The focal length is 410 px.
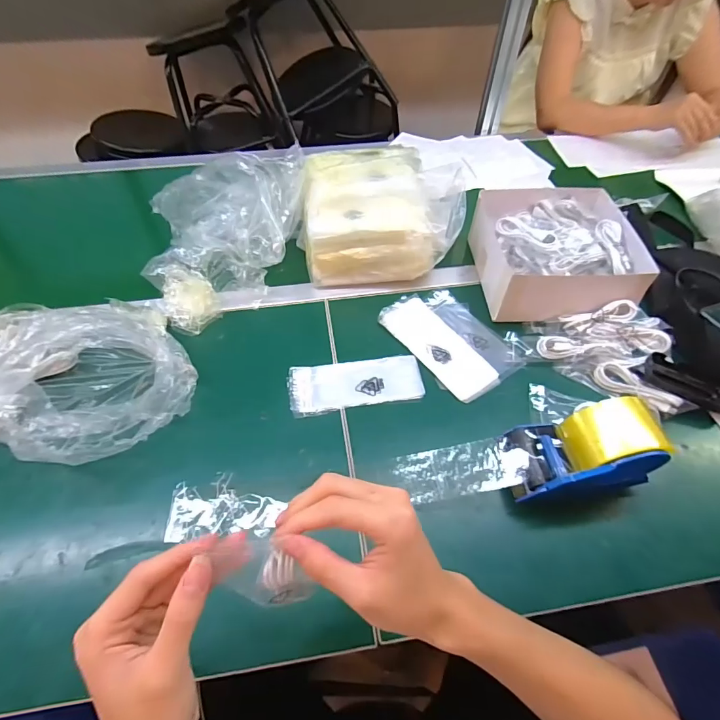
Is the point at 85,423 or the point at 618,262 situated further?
the point at 618,262

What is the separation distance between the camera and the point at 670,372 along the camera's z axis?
0.546m

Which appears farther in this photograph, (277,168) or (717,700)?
(717,700)

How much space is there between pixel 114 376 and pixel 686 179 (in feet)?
4.251

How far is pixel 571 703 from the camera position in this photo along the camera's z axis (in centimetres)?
31.0

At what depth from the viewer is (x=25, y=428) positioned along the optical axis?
18.83 inches

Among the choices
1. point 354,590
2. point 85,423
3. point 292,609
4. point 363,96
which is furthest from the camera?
point 363,96

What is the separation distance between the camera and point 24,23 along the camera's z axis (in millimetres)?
1369

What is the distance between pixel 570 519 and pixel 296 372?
14.28 inches

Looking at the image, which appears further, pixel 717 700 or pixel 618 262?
pixel 717 700

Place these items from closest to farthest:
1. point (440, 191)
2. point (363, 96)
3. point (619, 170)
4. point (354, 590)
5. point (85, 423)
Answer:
point (354, 590) < point (85, 423) < point (440, 191) < point (619, 170) < point (363, 96)

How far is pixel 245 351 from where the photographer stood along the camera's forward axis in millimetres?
609

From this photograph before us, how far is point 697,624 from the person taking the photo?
3.555 ft

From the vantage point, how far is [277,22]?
5.088 ft

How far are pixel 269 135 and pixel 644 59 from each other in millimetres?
1086

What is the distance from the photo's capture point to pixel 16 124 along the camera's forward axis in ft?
5.223

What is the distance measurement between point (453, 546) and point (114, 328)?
0.461 meters

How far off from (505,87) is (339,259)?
24.16 inches

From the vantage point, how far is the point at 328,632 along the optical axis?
389mm

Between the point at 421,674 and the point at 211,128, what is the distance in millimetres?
1731

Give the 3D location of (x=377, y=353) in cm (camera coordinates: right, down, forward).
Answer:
(2.4, -0.9, 58.2)

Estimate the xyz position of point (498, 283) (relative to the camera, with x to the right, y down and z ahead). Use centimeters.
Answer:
(19.7, -10.9, 59.1)

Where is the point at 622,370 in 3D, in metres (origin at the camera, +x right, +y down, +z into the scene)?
(0.335, 0.014, 0.529)
